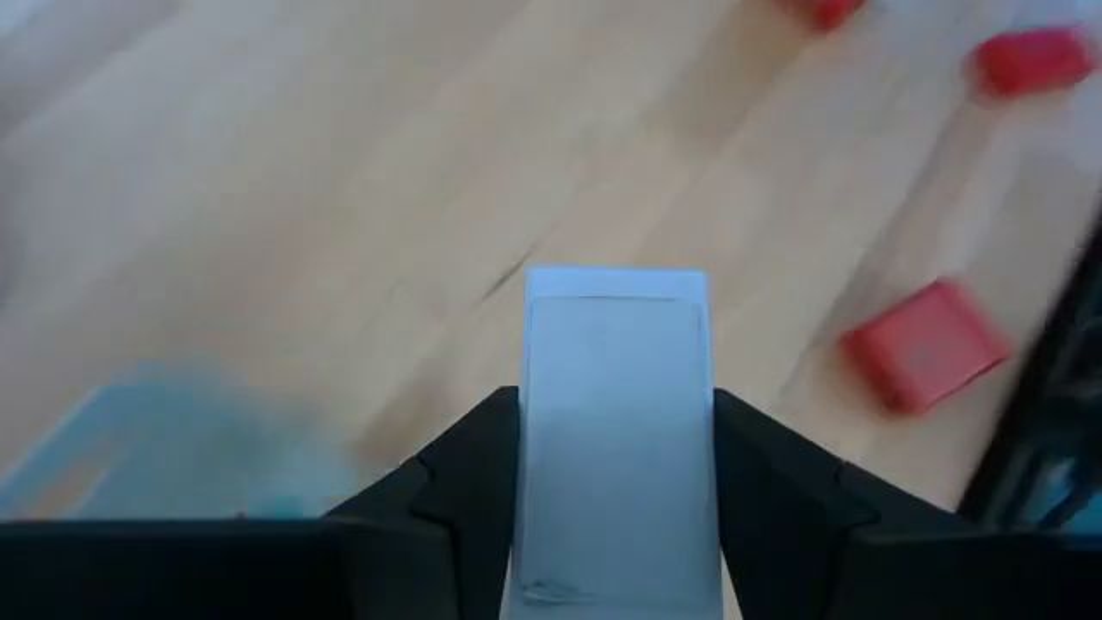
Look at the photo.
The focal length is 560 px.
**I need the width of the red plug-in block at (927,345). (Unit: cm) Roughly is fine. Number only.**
6

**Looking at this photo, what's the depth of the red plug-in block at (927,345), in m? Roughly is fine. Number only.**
0.25

